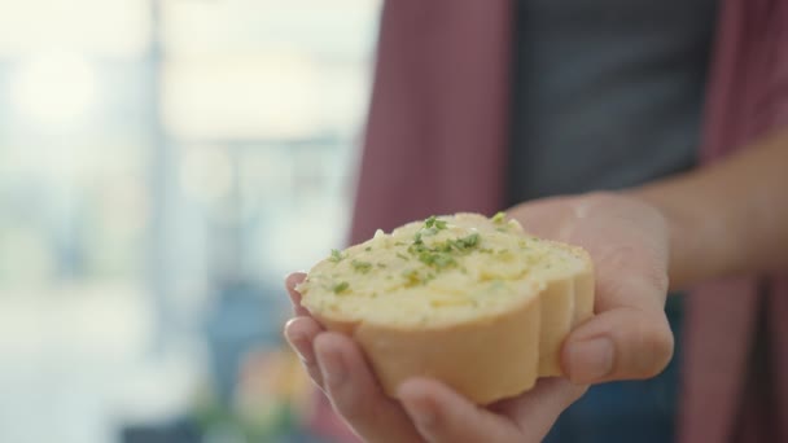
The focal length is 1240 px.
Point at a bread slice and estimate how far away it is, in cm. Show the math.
Pixel: (455, 302)
Edge pixels: (302, 297), (592, 307)
Span in the image = √((592 − 302)² + (307 − 297)²) = 290 px
True span ≈ 9.3 cm
Depth = focal length × true span ÷ span in the image = 1240 × 9.3 ÷ 290 = 39.8 cm
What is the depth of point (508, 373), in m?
0.38
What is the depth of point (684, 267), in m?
0.51
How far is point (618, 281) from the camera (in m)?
0.41
